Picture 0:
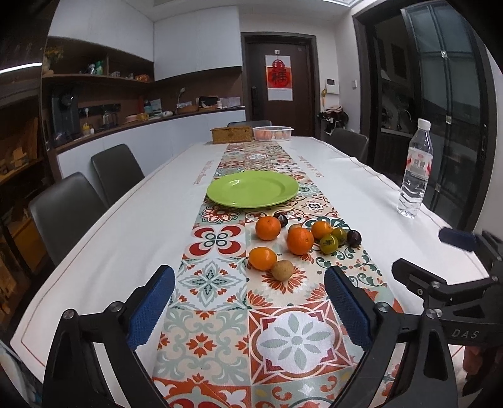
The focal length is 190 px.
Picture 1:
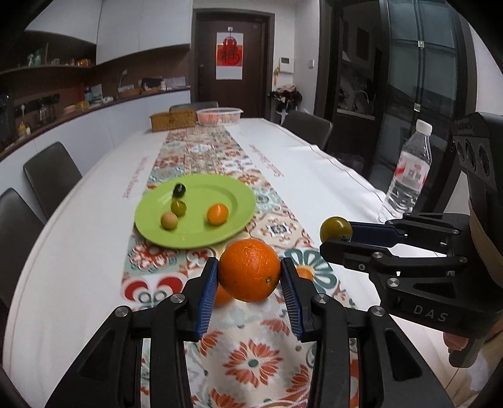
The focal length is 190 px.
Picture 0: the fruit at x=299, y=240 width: 0.04 m
